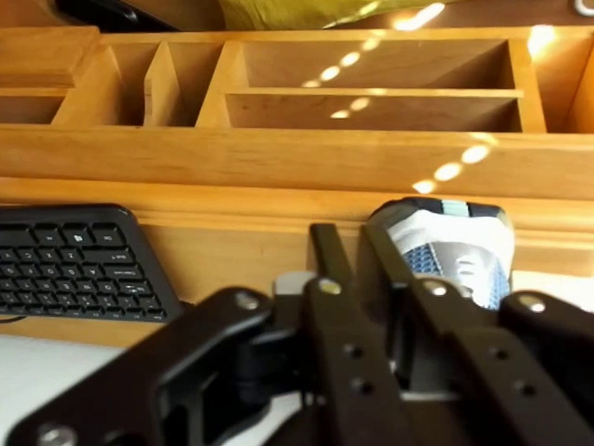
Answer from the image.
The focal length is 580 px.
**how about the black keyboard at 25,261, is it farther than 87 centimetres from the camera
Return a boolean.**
False

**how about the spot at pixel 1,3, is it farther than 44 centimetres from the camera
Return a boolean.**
True

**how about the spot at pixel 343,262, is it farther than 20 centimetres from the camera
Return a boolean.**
False

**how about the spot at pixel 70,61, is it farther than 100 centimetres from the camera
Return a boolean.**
False

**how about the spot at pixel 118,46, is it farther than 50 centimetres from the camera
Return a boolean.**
True

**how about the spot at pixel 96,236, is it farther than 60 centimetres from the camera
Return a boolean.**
False

